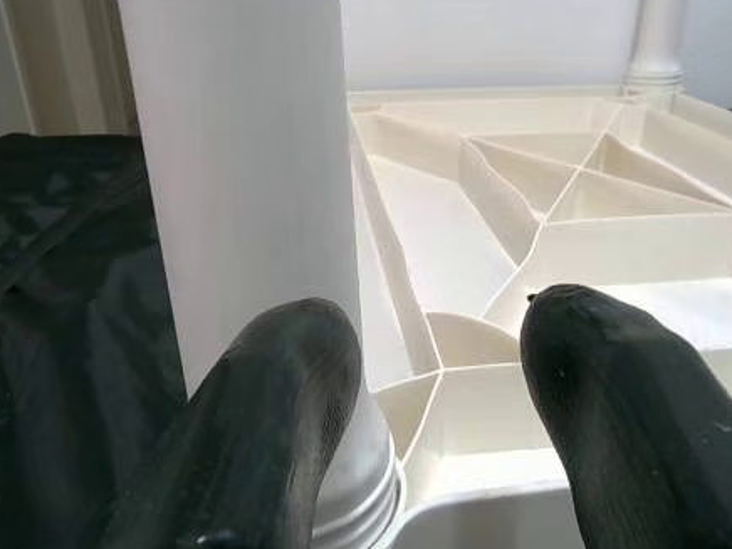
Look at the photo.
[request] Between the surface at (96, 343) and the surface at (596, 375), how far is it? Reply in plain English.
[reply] Roughly 24.2 cm in a straight line.
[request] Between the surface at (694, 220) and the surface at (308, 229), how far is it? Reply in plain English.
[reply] Roughly 26.1 cm in a straight line.
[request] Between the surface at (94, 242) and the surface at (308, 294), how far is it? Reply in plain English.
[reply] Roughly 30.0 cm in a straight line.
